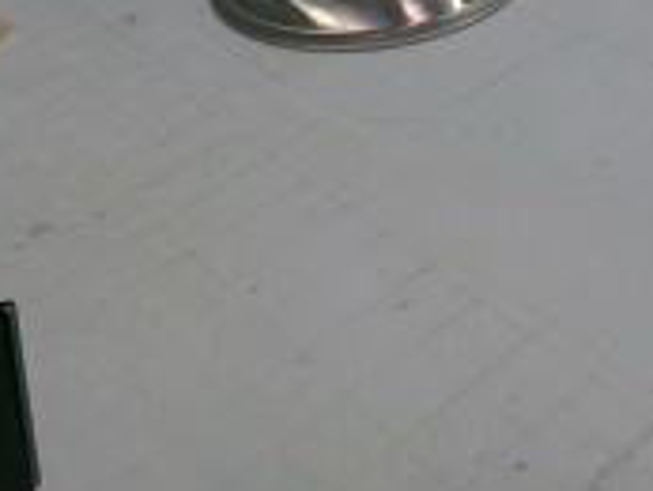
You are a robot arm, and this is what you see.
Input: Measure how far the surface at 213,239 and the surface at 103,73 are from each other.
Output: 12.4 centimetres
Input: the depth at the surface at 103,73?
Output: 34.7 centimetres
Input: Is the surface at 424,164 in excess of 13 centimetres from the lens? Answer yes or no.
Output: yes
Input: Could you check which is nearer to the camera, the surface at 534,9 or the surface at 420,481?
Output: the surface at 420,481
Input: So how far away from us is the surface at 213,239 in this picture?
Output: 26.1 centimetres
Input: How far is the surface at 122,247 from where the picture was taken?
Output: 26.4 centimetres
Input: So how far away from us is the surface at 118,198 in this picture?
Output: 28.3 centimetres
